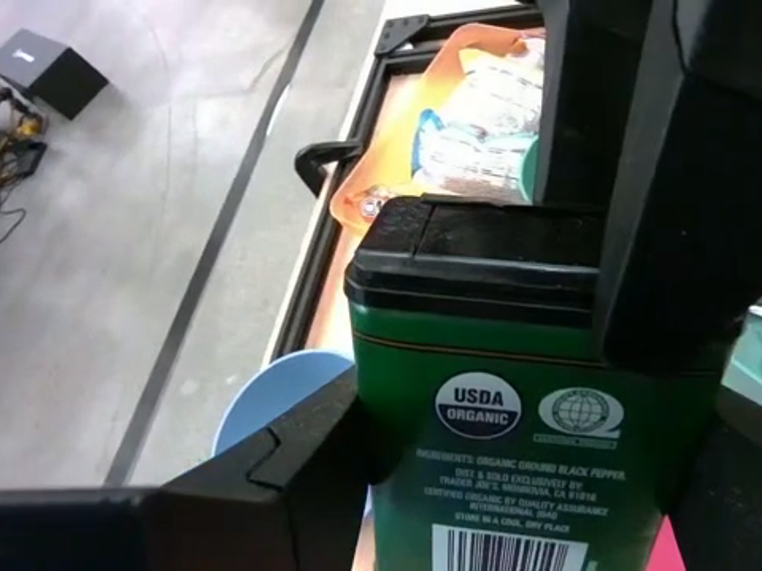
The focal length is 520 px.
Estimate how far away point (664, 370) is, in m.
0.072
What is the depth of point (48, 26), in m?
3.094
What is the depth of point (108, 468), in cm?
159.9
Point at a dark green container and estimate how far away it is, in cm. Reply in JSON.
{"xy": [542, 438], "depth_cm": 8.1}
